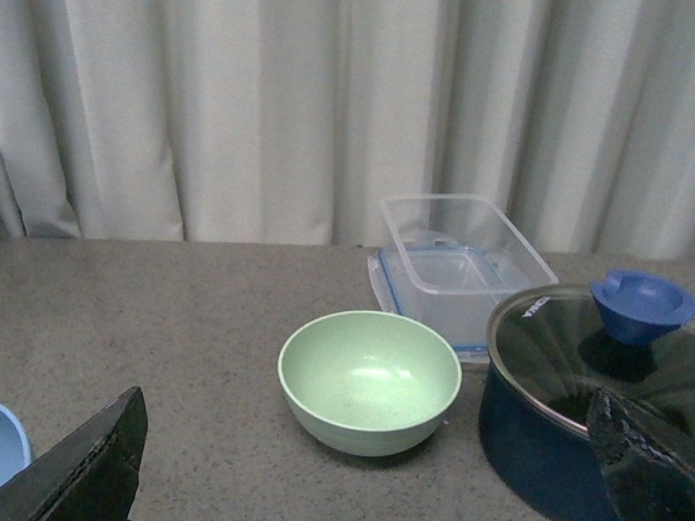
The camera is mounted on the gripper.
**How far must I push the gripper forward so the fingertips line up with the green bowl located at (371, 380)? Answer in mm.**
I'd say 272 mm.

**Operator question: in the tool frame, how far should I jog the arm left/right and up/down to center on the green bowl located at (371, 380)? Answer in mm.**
It's 39 mm to the right and 228 mm down.

